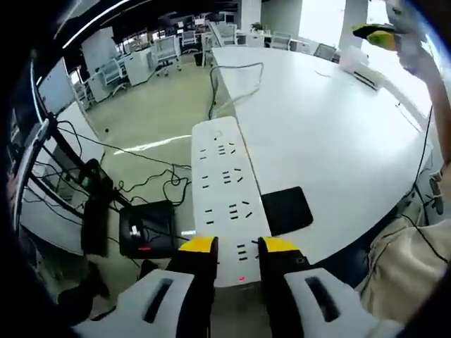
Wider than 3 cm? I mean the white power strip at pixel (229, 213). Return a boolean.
true
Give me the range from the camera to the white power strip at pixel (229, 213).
The distance between the lens and the white power strip at pixel (229, 213) is 14.5 cm.
